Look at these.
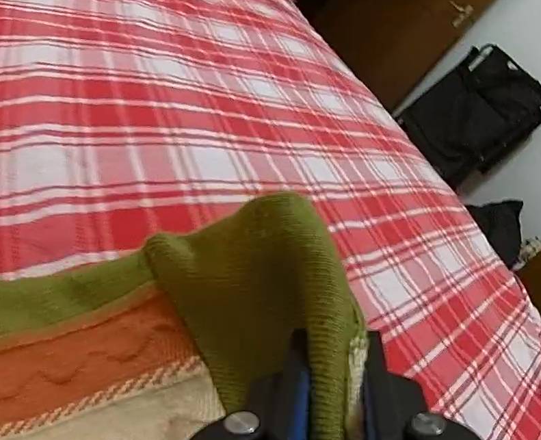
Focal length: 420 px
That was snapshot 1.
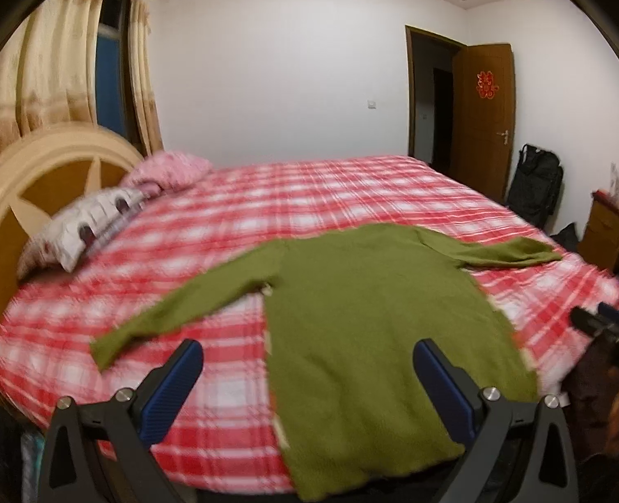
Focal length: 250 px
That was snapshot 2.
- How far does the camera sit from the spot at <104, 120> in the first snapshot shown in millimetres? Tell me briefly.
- 344 millimetres from the camera.
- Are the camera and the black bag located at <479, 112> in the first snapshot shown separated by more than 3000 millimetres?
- No.
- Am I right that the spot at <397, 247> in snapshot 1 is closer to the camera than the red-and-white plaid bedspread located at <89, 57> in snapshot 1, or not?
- No.
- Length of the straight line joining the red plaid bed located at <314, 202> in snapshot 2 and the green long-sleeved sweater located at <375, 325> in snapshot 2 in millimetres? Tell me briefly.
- Roughly 574 millimetres in a straight line.
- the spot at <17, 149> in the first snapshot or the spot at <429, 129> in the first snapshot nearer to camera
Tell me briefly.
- Looks like the spot at <17, 149> in the first snapshot.
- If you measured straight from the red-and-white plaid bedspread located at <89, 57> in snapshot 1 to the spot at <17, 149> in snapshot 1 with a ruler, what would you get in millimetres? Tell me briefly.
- Straight line: 168 millimetres.
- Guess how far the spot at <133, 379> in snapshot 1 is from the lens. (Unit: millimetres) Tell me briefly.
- Roughly 161 millimetres from the viewpoint.
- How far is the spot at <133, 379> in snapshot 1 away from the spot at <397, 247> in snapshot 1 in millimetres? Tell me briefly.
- The distance is about 386 millimetres.
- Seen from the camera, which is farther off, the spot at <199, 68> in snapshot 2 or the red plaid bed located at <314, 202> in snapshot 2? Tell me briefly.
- The spot at <199, 68> in snapshot 2 is further away.
